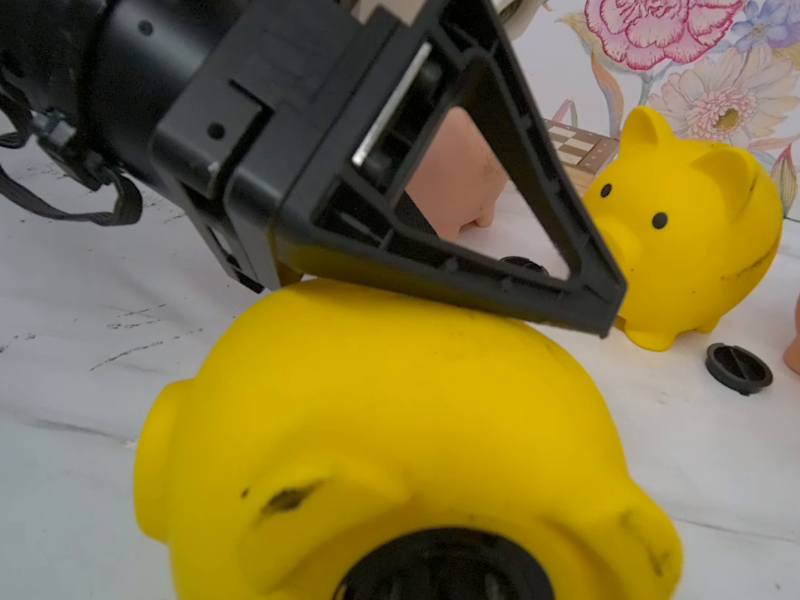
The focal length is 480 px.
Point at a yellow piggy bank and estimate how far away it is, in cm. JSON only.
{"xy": [684, 202], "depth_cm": 23.6}
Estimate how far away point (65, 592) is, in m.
0.14
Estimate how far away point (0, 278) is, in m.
0.25
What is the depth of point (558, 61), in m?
0.59
